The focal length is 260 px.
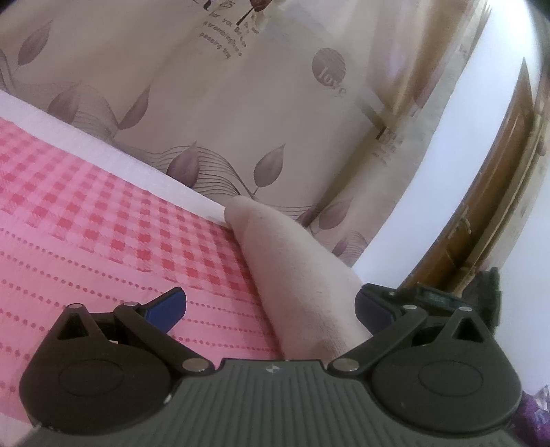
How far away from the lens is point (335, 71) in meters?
0.41

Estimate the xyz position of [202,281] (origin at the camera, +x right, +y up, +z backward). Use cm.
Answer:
(-6.2, -4.8, -22.6)

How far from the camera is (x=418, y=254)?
89.1 cm

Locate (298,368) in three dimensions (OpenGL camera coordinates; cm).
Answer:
(0.7, -3.7, -6.0)

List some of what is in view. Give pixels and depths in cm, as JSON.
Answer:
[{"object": "leaf-printed curtain", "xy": [241, 113], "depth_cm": 39.5}]

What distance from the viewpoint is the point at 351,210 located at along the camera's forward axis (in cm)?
54.5

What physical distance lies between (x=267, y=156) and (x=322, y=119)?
0.13 m

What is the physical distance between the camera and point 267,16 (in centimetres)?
29.8

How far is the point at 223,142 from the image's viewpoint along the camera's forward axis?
16.17 inches

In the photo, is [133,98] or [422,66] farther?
[422,66]

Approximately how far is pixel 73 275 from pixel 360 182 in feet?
1.67

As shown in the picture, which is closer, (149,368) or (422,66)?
(149,368)

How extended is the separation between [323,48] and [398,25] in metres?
0.21

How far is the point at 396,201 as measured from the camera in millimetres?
640

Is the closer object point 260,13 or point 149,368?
point 149,368

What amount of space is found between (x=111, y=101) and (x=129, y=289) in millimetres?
315

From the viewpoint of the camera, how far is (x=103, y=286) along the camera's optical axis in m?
0.14

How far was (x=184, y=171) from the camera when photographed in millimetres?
408
